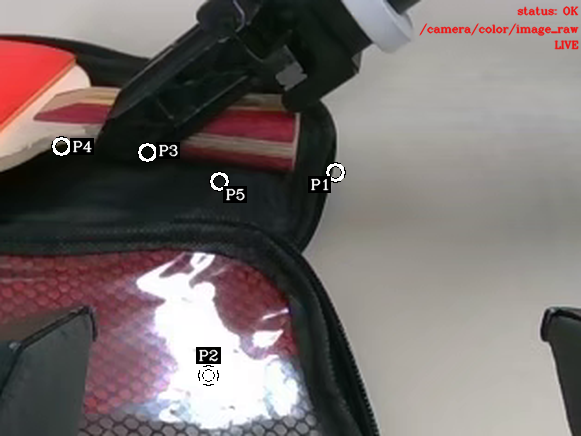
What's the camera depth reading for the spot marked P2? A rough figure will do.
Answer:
8 inches
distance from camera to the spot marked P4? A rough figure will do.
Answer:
12 inches
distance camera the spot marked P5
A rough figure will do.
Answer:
11 inches
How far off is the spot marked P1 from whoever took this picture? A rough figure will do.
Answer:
12 inches
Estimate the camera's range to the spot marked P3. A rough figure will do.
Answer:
11 inches
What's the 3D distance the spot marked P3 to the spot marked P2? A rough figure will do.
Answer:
4 inches
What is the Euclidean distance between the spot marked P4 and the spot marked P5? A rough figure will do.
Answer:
3 inches
